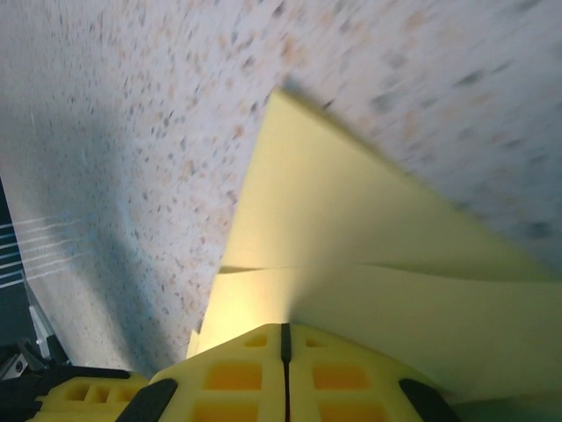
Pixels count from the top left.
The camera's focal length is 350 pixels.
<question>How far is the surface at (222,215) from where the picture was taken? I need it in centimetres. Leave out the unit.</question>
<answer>10.7</answer>
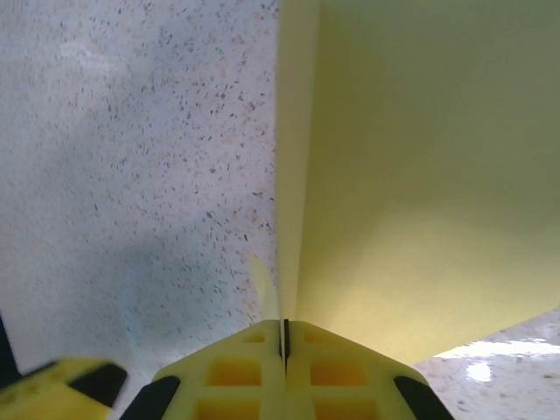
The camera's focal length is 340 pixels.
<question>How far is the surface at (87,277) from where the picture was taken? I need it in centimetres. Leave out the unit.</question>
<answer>31.6</answer>
